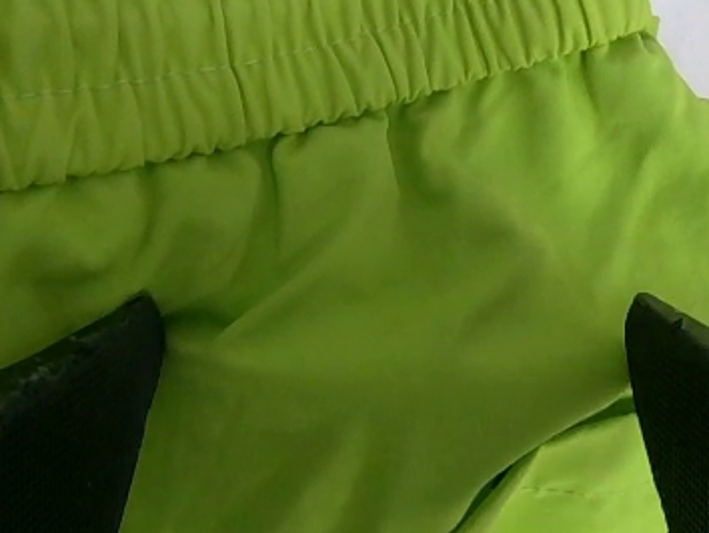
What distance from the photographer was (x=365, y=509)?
157mm

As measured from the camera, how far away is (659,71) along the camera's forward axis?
0.167 metres

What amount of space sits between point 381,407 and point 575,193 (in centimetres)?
6.2

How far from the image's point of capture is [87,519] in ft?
0.393

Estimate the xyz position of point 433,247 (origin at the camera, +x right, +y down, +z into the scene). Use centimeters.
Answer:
(1.6, -0.4, 16.1)

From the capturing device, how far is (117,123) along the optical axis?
136mm

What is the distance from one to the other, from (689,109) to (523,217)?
0.048 metres

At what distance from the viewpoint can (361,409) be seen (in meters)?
0.156

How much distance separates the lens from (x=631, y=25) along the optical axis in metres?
0.165

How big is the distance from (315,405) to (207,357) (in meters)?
0.023

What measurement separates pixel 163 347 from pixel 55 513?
4.8 centimetres

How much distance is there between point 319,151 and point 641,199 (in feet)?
0.239

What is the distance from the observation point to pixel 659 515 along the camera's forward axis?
177mm

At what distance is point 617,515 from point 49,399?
0.124 m

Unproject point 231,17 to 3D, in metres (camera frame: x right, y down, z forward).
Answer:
(-0.024, -0.048, 0.147)

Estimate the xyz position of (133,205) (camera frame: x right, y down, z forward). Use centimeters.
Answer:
(-4.0, -1.1, 14.1)

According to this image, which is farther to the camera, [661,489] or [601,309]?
[601,309]

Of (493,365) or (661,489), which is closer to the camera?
(661,489)

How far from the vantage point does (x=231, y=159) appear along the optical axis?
0.487 ft

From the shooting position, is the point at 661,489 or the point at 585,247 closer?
the point at 661,489

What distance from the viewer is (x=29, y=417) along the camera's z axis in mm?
101
